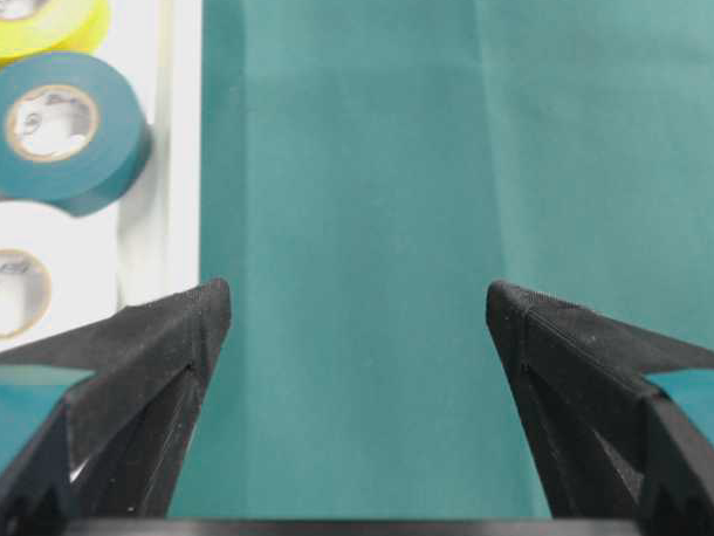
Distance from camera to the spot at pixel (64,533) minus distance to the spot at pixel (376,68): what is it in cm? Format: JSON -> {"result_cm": -24.8}
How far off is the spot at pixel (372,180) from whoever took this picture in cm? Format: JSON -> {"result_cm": 32.1}
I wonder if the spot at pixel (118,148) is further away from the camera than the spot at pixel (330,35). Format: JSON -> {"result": false}
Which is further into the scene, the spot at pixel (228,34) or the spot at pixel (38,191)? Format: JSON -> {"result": "spot at pixel (228,34)"}
